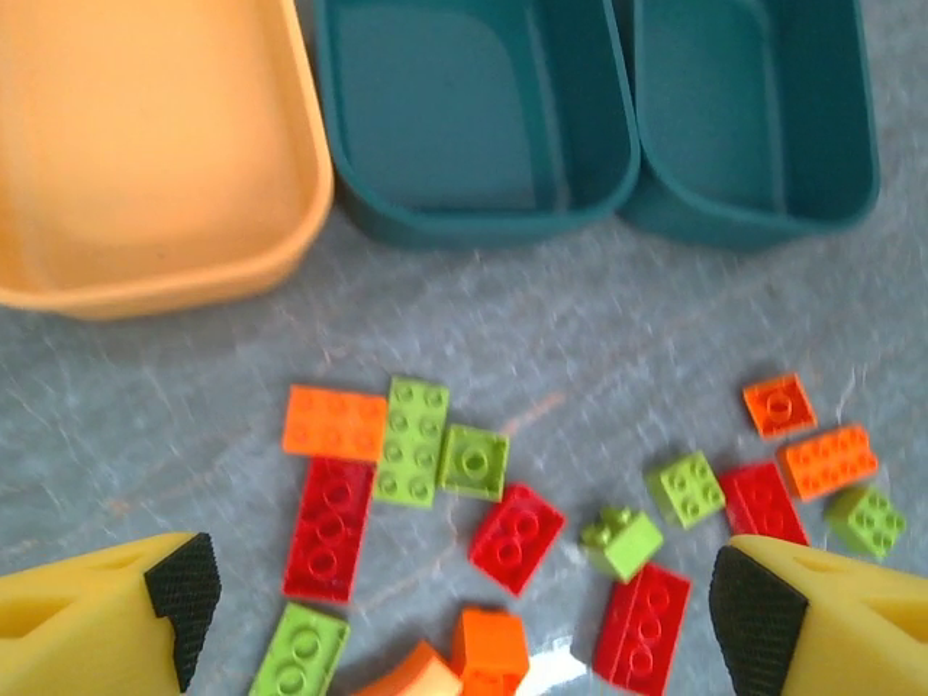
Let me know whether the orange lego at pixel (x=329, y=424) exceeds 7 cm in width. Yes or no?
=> No.
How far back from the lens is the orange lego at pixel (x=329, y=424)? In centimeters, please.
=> 28.2 cm.
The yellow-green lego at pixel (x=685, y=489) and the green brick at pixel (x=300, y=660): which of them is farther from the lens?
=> The yellow-green lego.
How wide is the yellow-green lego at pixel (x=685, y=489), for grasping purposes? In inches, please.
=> 1.4 in.
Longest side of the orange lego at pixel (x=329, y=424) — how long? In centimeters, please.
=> 4.8 cm.
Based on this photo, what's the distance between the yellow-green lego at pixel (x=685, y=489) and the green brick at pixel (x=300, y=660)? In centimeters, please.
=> 21.8 cm.
